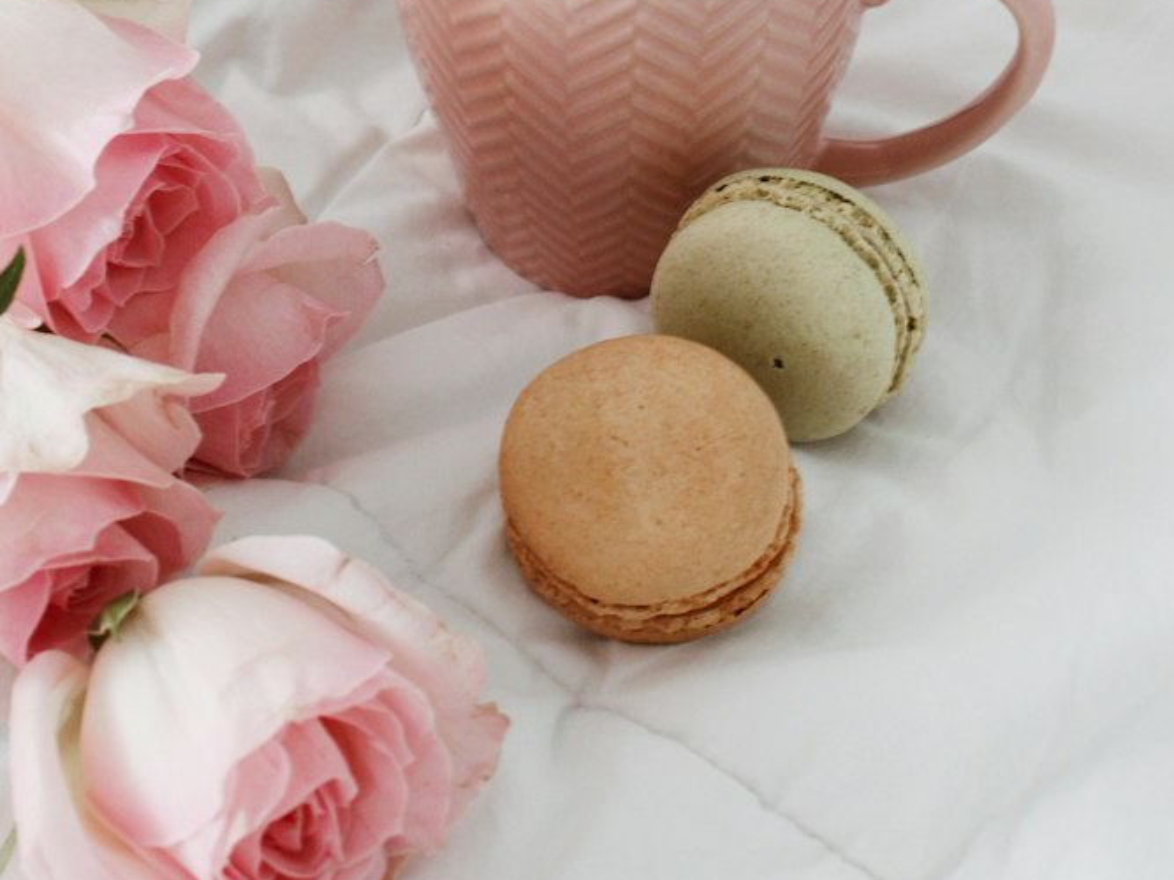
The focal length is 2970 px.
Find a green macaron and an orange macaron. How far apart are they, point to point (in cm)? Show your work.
Green macaron: pixel (796, 293), depth ≈ 46.8 cm
Orange macaron: pixel (648, 488), depth ≈ 44.4 cm
Gap across the image ≈ 3.7 cm
Depth gap = 46.8 − 44.4 = 2.4 cm
Distance = √(gap across the image² + depth gap²) = √(3.7² + 2.4²) = 4.4 cm
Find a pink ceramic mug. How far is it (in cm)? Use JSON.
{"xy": [657, 51], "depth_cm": 47.3}
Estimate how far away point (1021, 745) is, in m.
0.44
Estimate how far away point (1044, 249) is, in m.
0.51
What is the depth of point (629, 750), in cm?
44.1
